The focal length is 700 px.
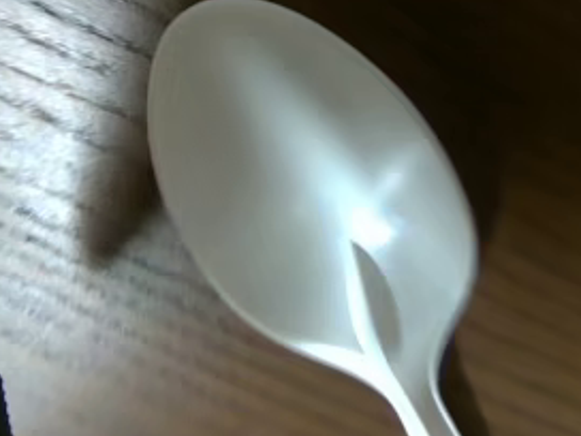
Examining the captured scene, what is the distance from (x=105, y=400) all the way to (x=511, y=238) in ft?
0.251

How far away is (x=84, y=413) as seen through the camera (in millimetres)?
129

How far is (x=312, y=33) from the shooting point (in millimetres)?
88

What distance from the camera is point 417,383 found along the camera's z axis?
0.373 feet

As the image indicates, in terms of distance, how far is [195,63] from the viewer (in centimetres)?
9.1

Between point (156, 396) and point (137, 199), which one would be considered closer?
point (137, 199)

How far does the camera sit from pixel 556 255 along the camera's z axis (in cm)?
10.3

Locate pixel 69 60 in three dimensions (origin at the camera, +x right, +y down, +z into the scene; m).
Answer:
(-0.030, -0.022, 0.094)

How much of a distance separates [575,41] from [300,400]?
0.074 m

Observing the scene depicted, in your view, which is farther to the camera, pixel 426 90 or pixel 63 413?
pixel 63 413

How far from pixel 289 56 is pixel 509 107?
31mm

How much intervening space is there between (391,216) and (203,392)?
0.163 feet

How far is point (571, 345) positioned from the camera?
112mm

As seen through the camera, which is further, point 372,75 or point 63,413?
point 63,413

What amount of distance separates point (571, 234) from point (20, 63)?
82 mm

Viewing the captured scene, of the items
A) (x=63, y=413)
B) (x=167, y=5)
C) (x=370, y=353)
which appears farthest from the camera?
(x=63, y=413)

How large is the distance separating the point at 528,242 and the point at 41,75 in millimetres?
74

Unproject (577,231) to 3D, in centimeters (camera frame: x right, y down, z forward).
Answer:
(4.3, 0.2, 10.1)

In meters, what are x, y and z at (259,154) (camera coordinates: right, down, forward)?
(-0.004, -0.009, 0.096)

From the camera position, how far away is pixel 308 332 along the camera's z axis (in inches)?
4.29

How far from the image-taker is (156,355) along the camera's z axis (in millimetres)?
121

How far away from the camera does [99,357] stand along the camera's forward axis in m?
0.122

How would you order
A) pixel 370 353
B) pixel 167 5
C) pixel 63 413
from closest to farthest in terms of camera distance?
pixel 167 5, pixel 370 353, pixel 63 413
